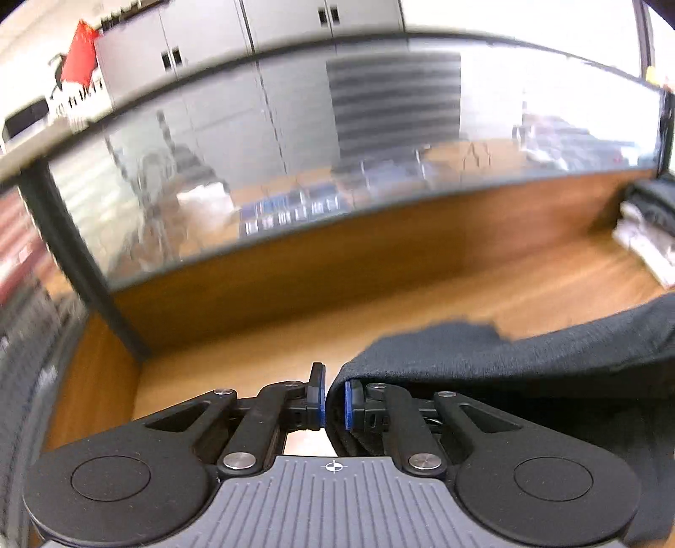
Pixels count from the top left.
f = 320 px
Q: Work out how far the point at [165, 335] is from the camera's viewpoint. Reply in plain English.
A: About 0.419 m from the camera.
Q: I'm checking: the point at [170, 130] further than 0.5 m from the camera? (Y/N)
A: N
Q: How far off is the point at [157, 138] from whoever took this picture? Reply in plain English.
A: The point at [157, 138] sits about 0.311 m away.
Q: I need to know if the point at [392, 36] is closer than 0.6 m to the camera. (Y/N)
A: Y
